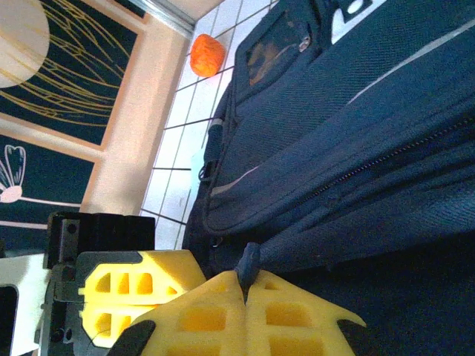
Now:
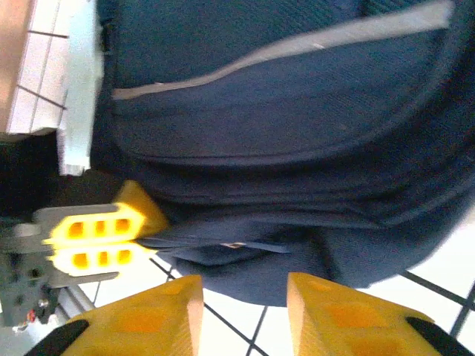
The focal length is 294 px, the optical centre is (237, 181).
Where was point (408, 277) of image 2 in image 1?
out of view
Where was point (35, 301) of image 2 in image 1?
out of view
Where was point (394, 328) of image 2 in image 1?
on the gripper
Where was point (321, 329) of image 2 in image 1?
on the gripper
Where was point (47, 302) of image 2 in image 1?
out of view
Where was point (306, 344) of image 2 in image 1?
on the gripper
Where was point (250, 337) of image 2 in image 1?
out of view
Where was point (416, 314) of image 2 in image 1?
on the gripper
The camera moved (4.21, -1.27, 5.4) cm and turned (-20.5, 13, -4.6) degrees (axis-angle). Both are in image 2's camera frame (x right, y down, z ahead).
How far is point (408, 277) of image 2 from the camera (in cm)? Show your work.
Match in image 1: out of view, so can't triangulate
Depth by eye ≈ 16.5 cm
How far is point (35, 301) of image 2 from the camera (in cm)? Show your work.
Match in image 1: out of view, so can't triangulate
Depth by eye ≈ 17.7 cm
